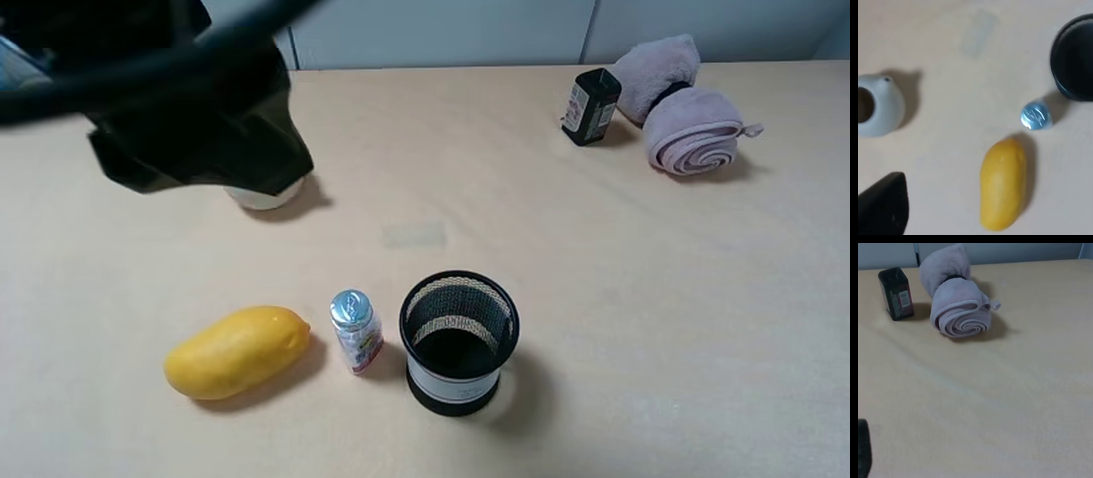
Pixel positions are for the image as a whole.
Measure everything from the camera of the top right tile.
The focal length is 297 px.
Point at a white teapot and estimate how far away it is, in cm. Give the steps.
Position in the image: (871, 104)
Endpoints: (876, 75), (876, 136)
Size in the image = 136 − 75 = 61 px
Real size ≈ 8.3 cm
Distance = focal length × real size / size in the image = 297 × 8.3 / 61 = 40.4 cm
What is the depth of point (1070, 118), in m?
0.411
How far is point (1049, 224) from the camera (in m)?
0.417
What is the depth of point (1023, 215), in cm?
42.2
